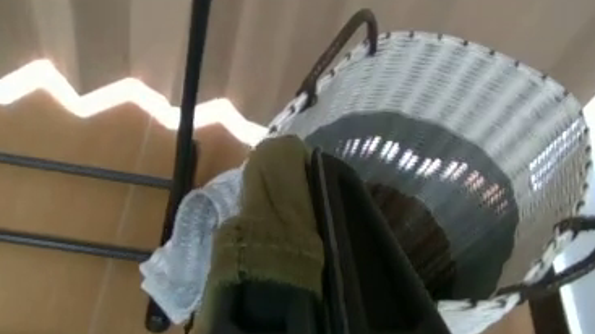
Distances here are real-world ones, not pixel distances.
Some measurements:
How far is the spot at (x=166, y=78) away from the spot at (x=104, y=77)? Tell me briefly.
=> Straight line: 12.1 cm.
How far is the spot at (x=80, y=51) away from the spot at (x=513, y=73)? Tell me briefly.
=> Straight line: 75.0 cm.
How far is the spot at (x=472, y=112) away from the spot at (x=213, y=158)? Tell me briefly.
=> Straight line: 48.3 cm.
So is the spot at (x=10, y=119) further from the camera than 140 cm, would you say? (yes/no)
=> no
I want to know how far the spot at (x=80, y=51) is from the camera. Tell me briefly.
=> That's 97.8 cm.
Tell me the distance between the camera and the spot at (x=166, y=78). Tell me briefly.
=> Around 105.8 cm.
